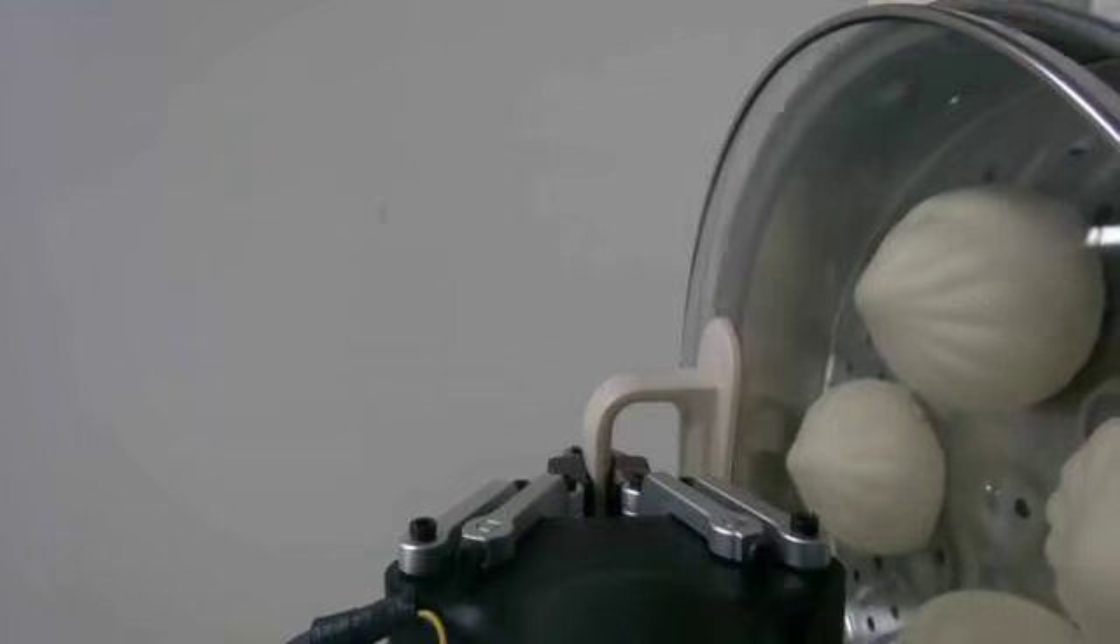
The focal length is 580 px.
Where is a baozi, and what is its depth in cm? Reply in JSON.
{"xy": [865, 461], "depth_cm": 23.7}
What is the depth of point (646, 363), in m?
0.502
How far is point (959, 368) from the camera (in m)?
0.230
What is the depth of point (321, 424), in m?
0.504
